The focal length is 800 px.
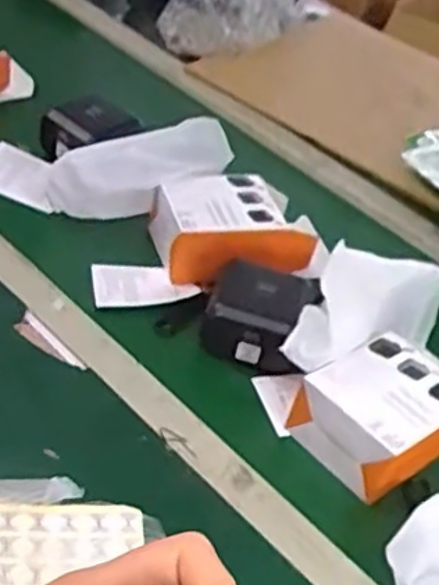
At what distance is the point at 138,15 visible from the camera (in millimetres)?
1390

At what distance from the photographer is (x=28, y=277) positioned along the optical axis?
0.778m

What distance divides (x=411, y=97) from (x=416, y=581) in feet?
2.797

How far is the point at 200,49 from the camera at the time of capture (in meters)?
1.266

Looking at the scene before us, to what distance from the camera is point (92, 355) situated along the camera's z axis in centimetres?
70.0

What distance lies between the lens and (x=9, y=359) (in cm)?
68.0

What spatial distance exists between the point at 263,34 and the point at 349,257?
2.355ft

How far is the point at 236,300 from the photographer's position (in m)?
0.719

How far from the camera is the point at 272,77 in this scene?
1251 mm

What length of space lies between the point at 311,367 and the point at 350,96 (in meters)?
0.685

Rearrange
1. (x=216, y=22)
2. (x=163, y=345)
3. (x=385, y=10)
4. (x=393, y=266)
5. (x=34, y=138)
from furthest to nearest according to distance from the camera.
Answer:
(x=385, y=10) > (x=216, y=22) > (x=34, y=138) > (x=163, y=345) > (x=393, y=266)

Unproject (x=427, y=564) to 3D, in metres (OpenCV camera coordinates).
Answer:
(0.146, 0.190, 0.547)

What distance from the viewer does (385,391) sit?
25.29 inches

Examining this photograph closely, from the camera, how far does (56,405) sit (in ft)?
2.086

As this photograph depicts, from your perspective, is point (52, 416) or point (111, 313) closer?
point (52, 416)

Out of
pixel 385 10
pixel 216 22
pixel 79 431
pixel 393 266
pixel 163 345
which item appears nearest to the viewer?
pixel 79 431

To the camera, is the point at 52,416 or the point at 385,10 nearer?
the point at 52,416

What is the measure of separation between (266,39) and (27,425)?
846mm

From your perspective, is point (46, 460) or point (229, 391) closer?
point (46, 460)

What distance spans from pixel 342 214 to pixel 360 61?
0.347 meters

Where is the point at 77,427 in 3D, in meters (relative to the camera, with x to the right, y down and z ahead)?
(-0.112, 0.106, 0.616)

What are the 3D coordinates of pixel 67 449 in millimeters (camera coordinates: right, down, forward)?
(-117, 120, 596)
